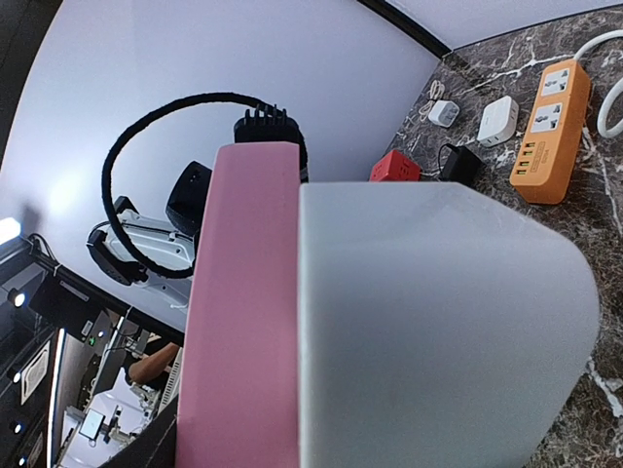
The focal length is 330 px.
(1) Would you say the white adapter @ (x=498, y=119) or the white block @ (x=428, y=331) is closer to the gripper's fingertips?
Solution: The white block.
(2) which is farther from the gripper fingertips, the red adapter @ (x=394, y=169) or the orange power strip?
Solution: The red adapter.
